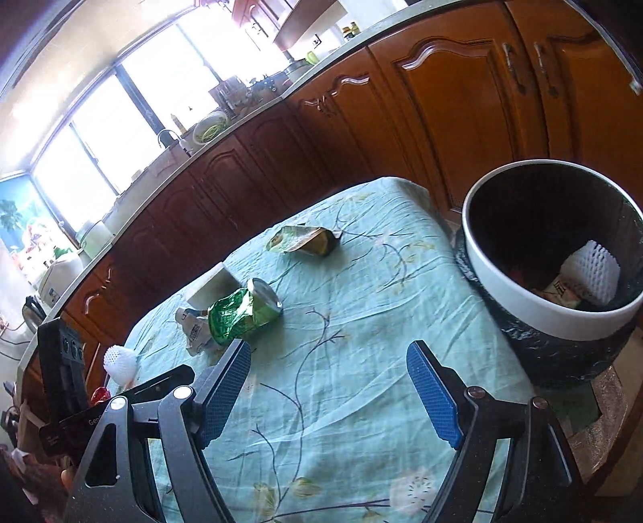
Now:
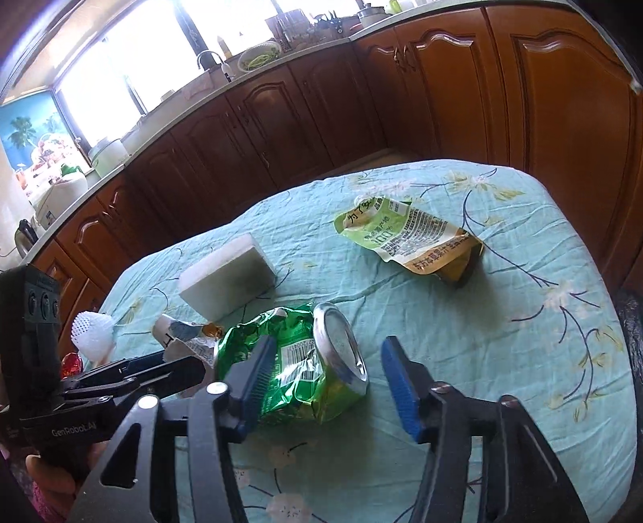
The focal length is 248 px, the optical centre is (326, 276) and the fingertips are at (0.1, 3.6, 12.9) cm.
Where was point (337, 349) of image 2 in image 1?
[260, 291]
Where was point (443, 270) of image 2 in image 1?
[312, 249]
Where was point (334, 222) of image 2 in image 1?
[265, 246]
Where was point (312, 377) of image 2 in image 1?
[249, 304]
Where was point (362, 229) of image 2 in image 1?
[278, 245]
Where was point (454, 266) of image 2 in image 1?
[319, 245]
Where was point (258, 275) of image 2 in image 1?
[230, 284]
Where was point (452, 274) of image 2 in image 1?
[320, 250]
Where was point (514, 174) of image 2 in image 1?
[379, 181]
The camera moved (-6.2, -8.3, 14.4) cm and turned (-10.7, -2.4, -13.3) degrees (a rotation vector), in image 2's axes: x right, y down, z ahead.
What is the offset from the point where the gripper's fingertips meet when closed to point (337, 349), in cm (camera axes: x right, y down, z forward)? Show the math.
Match in image 1: (260, 291)
Lens distortion: small
With the camera's turn undone = (260, 291) rotated by (10.7, 2.4, 13.3) degrees = (274, 231)
Shift in y = 231 − 349 = -118 px
Pixels from centre = 231 − 276 = -45 px
Depth = (focal length × move down − pixels from centre × move ahead) ÷ shift = (248 × (-8.3) − (-45) × 14.4) ÷ (-118) = (-2058.4 − (-648)) ÷ (-118) = -1410.4 ÷ (-118) = 12.0 cm
Right of the camera = (x − centre x) × depth ÷ focal length = (337 − 326) × 12.0 ÷ 248 = 0.5 cm
Down from the camera = (y − centre y) × depth ÷ focal length = (349 − 276) × 12.0 ÷ 248 = 3.5 cm
From the fingertips = (right, down, depth) − fingertips = (0.5, 3.5, 12.0) − (0.1, 3.6, 12.9) = (0.4, -0.1, -0.9) cm
Is that point where the fingertips would close? yes
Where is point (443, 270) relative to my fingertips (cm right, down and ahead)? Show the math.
Match in image 1: (312, 249)
Lens distortion: too large to triangulate
Depth ≈ 14.1 cm
Right of the camera ≈ 7.2 cm
Down from the camera ≈ -0.3 cm
From the fingertips = (right, down, depth) − fingertips = (7.2, -0.3, 14.1) − (0.1, 3.6, 12.9) = (7.1, -3.9, 1.2) cm
Is that point where the fingertips would close? no
